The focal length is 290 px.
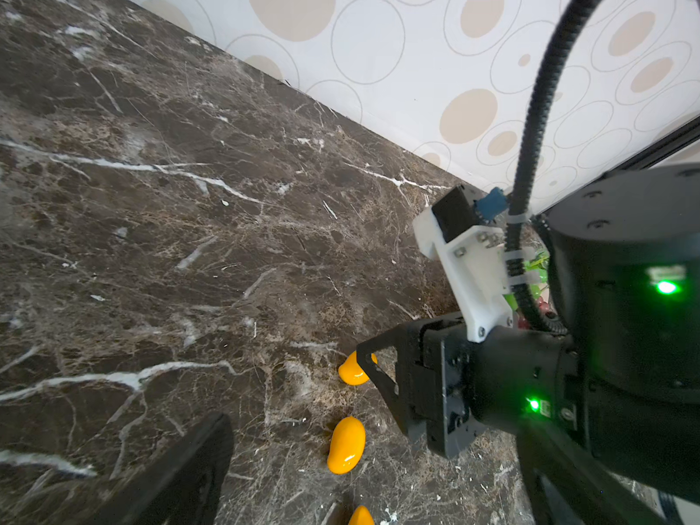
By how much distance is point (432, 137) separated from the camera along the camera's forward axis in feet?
1.805

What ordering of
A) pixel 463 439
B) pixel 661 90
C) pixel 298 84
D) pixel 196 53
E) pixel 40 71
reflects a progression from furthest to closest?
pixel 661 90
pixel 298 84
pixel 196 53
pixel 40 71
pixel 463 439

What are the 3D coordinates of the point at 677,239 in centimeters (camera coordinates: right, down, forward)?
(8.9, -0.6, 7.2)

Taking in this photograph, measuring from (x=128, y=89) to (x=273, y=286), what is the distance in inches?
8.65

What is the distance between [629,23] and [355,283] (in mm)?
548

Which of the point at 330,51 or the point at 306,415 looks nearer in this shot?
the point at 306,415

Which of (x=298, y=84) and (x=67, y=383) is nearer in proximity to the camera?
(x=67, y=383)

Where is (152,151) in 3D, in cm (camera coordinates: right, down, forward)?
(-17.5, -9.3, 27.9)

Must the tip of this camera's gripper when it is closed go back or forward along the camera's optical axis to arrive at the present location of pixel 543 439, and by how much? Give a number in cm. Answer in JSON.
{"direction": "back", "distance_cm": 1.7}

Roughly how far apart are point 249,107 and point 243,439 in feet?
1.096

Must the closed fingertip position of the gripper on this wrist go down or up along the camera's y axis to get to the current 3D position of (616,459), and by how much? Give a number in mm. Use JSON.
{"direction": "down", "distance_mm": 27}

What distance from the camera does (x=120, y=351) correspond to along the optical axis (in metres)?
0.206

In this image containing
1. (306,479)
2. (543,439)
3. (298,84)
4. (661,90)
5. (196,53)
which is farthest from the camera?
(661,90)

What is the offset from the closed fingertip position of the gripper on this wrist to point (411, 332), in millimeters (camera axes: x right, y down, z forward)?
(31, -10, 86)

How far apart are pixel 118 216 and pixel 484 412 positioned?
0.288m

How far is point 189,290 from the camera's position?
0.244 meters

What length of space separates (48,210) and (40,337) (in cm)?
8.4

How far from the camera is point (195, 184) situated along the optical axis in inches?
11.25

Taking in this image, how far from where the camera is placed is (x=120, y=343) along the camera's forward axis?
208 mm

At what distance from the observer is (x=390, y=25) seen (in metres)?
0.395

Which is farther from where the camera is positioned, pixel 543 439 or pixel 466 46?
pixel 466 46

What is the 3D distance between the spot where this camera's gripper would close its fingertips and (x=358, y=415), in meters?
0.193

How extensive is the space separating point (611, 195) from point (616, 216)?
1.8cm

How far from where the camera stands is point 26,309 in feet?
0.633

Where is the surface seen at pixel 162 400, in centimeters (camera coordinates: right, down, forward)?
(-12.3, 8.5, 20.6)

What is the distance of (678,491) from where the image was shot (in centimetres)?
10.1

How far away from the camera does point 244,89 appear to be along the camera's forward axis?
0.377 m
